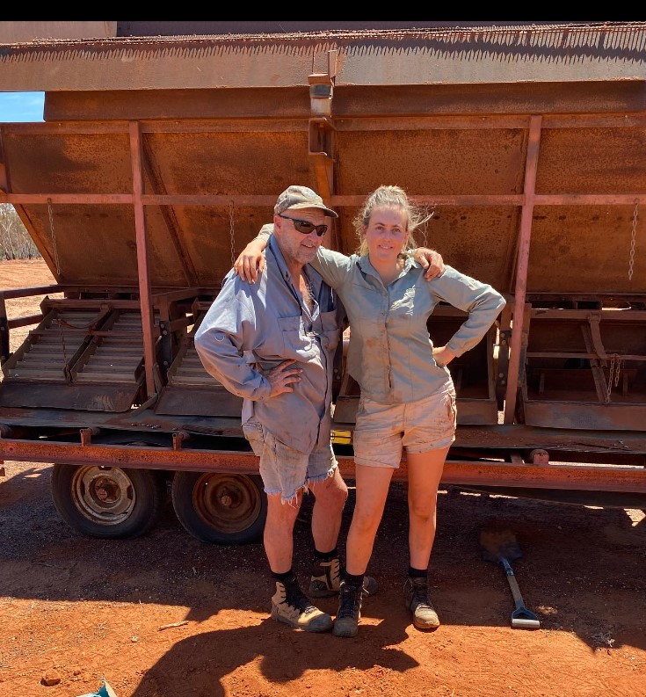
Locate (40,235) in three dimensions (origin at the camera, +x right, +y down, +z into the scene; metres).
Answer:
(-2.33, -0.93, 5.21)

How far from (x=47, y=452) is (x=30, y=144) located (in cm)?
216

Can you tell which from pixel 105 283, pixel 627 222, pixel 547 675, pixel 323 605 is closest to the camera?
pixel 547 675

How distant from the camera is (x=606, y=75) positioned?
3.47 m

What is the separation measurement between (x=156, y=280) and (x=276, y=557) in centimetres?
293

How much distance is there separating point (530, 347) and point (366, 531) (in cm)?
243

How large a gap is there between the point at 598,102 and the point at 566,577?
9.36 feet

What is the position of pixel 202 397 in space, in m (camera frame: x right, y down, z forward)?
(-0.86, 0.35, 4.51)

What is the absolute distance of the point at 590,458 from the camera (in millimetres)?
3992

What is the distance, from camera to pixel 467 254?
4660 mm

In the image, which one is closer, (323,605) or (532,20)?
(323,605)

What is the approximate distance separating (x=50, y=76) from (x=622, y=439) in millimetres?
4225

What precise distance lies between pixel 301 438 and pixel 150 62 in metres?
2.53

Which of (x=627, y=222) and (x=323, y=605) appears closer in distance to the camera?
(x=323, y=605)

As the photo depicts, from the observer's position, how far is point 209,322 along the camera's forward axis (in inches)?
109

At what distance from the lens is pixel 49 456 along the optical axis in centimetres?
424

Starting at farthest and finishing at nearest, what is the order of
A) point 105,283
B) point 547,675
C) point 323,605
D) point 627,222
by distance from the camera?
1. point 105,283
2. point 627,222
3. point 323,605
4. point 547,675

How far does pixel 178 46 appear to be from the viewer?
385 centimetres

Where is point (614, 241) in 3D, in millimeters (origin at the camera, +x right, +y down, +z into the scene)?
(2050, -753, 4438)

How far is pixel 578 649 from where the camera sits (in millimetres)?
3203

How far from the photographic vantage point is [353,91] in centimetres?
385

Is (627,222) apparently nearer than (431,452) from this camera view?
No

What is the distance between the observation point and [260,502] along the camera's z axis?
169 inches
